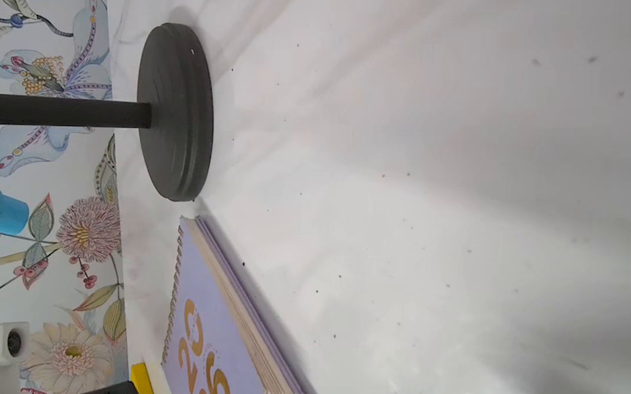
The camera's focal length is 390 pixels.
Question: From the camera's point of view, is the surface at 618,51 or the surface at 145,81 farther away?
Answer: surface at 145,81

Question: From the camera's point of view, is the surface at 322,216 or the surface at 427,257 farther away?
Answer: surface at 322,216

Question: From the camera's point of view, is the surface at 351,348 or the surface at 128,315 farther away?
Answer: surface at 128,315

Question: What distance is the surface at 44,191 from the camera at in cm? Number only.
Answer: 49.6

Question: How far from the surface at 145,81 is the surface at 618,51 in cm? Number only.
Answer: 26.8

